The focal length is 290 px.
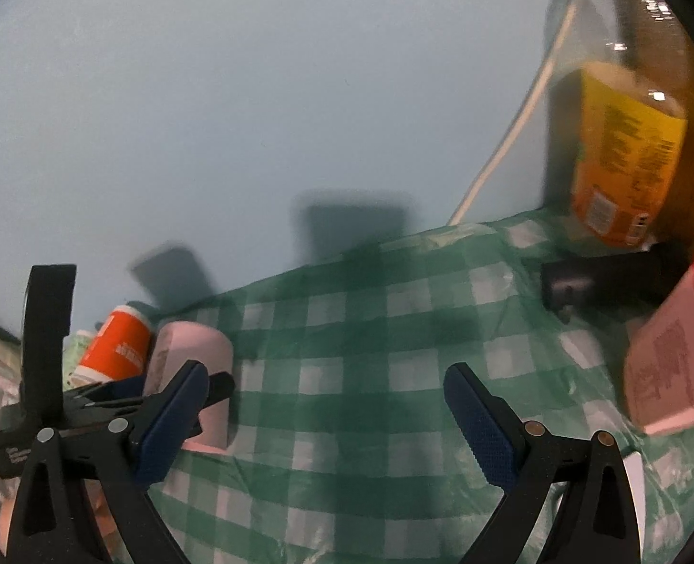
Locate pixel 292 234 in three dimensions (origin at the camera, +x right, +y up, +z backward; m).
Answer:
(-0.046, 0.040, -0.244)

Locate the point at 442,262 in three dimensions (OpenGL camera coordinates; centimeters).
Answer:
(7.8, 1.6, -23.1)

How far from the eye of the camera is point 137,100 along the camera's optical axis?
128mm

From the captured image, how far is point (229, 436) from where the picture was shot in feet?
0.66

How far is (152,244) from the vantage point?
9.08 inches

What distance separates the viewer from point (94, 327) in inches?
13.12

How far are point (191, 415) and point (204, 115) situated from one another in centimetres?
17.1

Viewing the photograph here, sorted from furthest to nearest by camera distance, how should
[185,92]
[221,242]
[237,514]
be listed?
[221,242] → [237,514] → [185,92]

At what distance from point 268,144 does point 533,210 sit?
233 mm

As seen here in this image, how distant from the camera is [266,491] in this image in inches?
6.62

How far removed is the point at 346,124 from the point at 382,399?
0.603 feet

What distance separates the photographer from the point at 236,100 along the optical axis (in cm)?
14.8

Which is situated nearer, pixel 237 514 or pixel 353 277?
pixel 237 514

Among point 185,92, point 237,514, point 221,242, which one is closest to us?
point 185,92

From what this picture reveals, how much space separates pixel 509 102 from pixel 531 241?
11.3 cm

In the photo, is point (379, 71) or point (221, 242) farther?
point (221, 242)

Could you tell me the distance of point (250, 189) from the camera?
203mm

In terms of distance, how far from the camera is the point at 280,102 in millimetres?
154

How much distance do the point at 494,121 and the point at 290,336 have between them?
0.23 m

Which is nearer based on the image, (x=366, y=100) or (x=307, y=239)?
(x=366, y=100)

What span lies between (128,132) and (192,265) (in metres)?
0.15

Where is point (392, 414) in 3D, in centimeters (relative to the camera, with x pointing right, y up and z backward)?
(3.1, -8.7, -18.0)

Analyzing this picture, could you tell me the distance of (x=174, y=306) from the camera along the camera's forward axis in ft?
1.01
